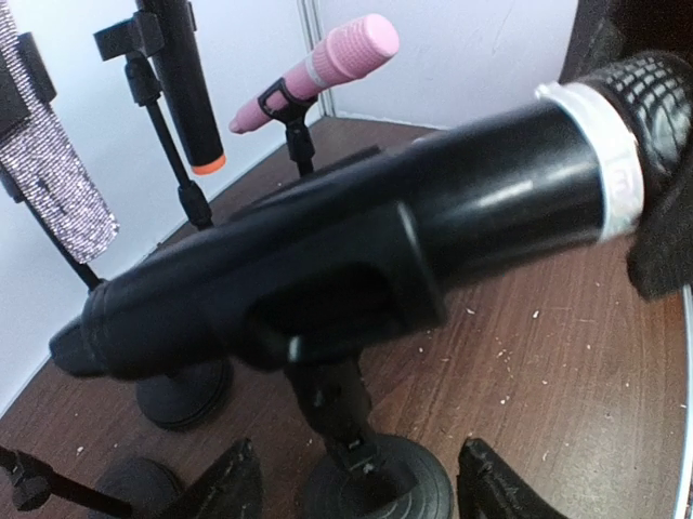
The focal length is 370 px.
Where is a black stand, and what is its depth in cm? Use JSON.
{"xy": [403, 489], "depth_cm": 22.4}
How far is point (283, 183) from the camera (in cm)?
58.0
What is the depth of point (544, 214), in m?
0.066
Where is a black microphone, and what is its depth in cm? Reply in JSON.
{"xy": [336, 265], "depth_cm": 6.9}
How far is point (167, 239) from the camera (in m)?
0.520
